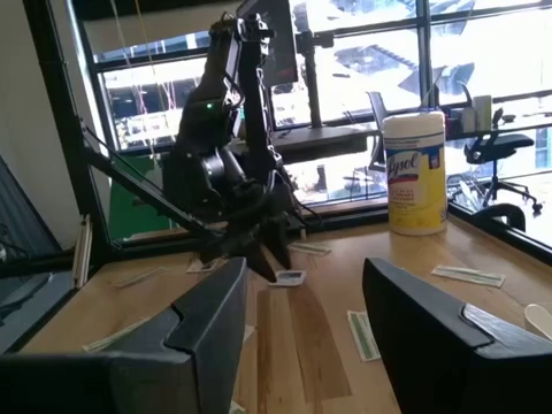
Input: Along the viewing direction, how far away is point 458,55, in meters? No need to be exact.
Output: 3.45 m
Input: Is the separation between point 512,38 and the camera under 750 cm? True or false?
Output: true
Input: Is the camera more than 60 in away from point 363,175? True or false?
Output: true
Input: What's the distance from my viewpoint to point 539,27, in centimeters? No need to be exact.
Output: 336 cm
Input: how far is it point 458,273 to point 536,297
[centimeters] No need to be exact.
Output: 10 cm
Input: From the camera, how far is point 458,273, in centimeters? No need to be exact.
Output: 52 cm
